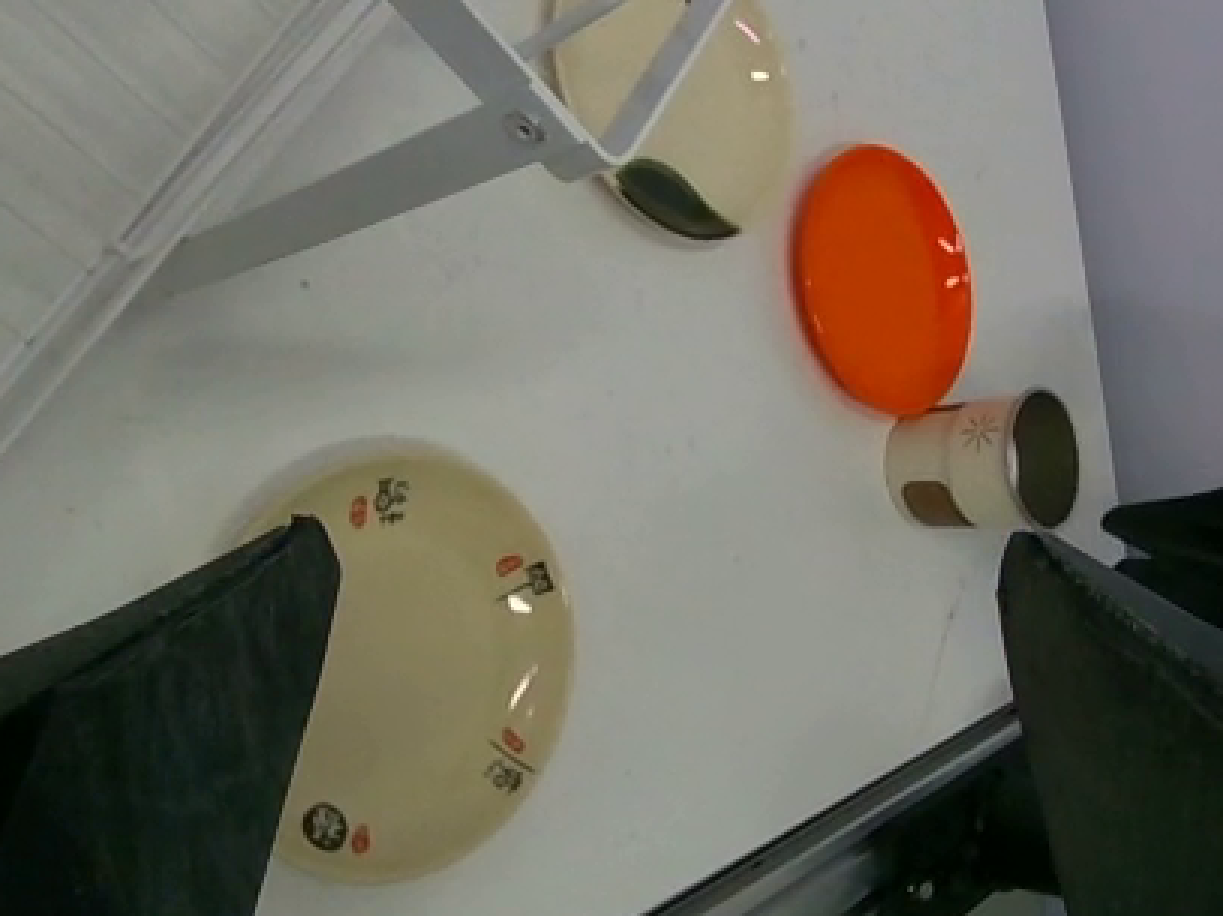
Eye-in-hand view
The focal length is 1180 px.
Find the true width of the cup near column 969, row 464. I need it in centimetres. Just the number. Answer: 6.7
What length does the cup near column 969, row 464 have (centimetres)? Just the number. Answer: 10.2
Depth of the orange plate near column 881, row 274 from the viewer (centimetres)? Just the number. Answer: 66.7
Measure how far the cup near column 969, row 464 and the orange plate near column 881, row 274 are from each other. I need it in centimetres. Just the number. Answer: 12.2
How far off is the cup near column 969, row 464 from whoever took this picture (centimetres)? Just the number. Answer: 61.8
